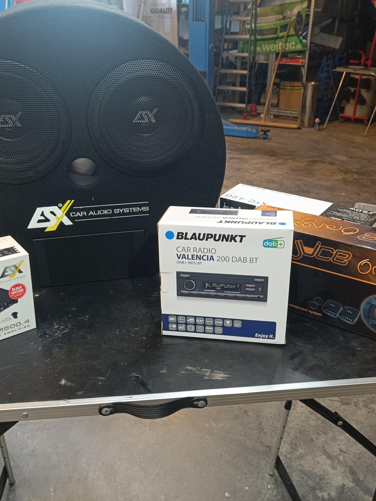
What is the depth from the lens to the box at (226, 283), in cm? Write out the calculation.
Edges: (226, 208), (226, 339)
Real span across the view ≈ 23.3 cm
Apparent span = 339 - 208 = 131 px
Focal length ≈ 460 px
Distance from the camera = focal length × real span / apparent span = 460 × 23.3 / 131 = 81.8 cm
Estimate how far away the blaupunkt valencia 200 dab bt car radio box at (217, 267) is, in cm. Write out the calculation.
Edges: (226, 208), (226, 339)
Real span across the view ≈ 23.3 cm
Apparent span = 339 - 208 = 131 px
Distance from the camera = focal length × real span / apparent span = 460 × 23.3 / 131 = 81.8 cm
